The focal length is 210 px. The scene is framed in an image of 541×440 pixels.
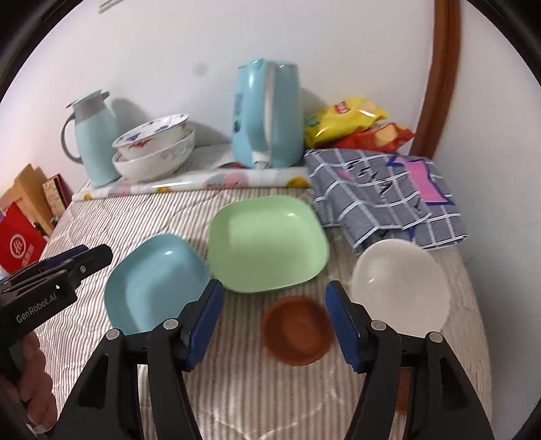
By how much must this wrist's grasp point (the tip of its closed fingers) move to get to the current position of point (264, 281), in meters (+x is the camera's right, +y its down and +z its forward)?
(-0.013, 0.025, 0.118)

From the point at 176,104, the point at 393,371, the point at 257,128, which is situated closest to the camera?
the point at 393,371

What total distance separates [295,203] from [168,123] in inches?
15.14

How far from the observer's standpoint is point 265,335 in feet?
0.59

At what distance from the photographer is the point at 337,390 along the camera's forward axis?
0.526 feet

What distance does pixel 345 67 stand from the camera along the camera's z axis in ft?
1.14

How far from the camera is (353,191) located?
0.26 metres

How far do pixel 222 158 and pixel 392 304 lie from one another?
1.375 ft

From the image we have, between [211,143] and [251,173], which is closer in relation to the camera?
[251,173]

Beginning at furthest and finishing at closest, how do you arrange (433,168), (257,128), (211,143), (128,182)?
1. (211,143)
2. (128,182)
3. (433,168)
4. (257,128)

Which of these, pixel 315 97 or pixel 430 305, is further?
pixel 315 97

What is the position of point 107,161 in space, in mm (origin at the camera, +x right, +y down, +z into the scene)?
(-405, -165, 361)

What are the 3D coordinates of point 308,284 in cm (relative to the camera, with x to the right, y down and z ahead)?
(4.1, 6.5, 24.4)

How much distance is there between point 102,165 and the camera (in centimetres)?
35.6

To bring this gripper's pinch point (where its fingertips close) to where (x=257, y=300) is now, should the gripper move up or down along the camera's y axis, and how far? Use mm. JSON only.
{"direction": "down", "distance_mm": 44}

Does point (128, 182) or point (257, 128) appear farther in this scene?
point (128, 182)

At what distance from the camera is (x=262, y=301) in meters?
0.23

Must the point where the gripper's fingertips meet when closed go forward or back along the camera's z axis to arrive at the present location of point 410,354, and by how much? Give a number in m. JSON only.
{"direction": "back", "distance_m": 0.072}

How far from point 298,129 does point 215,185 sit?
18.2cm

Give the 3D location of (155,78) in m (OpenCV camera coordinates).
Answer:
(-0.287, -0.365, 0.337)

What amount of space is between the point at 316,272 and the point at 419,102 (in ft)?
1.79

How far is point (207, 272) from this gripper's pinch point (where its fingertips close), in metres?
0.12

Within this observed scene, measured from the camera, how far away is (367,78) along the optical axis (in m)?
0.36

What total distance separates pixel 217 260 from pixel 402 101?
569 millimetres

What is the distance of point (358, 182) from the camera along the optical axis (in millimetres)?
295

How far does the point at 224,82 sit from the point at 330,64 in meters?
0.24

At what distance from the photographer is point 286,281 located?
24.7 cm
